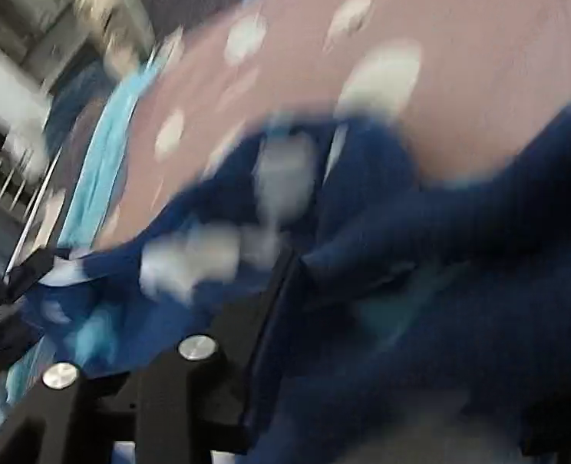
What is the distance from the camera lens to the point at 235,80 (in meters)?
0.701

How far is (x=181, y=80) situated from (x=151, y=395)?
31.25 inches

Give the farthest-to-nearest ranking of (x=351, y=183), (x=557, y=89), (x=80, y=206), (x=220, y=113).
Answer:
(x=80, y=206) → (x=220, y=113) → (x=351, y=183) → (x=557, y=89)

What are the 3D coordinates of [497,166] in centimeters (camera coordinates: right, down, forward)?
(9.8, -2.9, 20.2)

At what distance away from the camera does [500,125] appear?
0.691 feet

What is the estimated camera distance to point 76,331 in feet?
1.108

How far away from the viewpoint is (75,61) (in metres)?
3.139

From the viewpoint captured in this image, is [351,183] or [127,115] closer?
[351,183]

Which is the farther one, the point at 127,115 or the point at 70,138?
the point at 70,138

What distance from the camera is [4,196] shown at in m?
3.882

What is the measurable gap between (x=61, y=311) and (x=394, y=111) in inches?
11.31

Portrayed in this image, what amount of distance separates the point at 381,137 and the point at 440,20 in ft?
0.418

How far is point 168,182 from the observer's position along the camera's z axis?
0.592m

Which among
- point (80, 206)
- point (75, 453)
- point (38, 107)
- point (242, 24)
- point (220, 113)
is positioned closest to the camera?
point (75, 453)

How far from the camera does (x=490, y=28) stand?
0.815 ft

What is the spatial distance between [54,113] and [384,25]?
1.297 m

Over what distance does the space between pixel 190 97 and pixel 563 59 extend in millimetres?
659

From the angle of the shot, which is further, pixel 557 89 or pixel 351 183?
pixel 351 183

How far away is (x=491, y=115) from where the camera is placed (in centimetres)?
21.8

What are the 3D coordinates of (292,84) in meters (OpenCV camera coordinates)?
(0.004, -0.139, 0.432)

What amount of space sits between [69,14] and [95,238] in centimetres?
370.0

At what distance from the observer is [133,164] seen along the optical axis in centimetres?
80.4

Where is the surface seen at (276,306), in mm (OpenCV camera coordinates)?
(-2, 16, 104)
